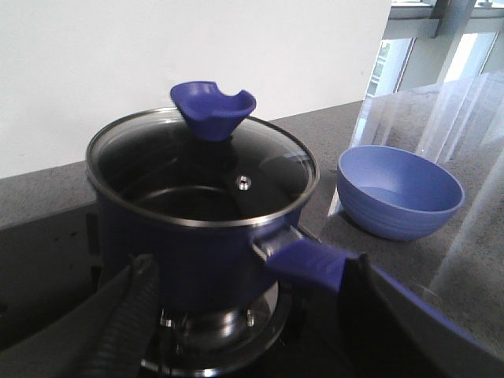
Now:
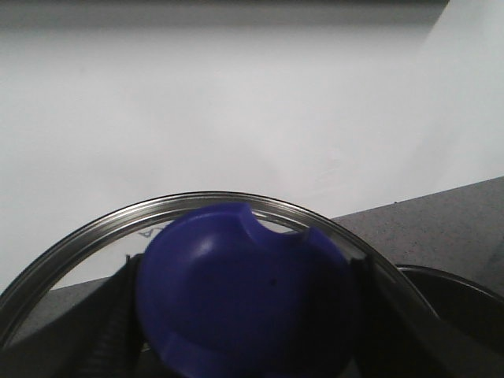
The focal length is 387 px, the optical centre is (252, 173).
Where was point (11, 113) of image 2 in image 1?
out of view
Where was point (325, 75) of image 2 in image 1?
out of view
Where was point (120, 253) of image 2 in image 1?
out of view
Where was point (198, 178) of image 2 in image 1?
[28, 92]
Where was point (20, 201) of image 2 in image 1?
out of view
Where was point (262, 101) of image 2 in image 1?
[80, 16]
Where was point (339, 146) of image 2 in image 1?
[170, 68]
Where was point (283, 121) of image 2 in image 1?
[106, 38]
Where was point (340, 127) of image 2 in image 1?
[166, 49]
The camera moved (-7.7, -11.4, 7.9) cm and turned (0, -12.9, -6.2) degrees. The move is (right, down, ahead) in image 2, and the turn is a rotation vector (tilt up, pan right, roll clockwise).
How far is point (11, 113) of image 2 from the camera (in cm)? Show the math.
In image 1: out of view, so can't triangulate
Estimated depth ≈ 28.5 cm
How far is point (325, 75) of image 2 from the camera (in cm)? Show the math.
In image 1: out of view, so can't triangulate
Estimated depth ≈ 38.7 cm
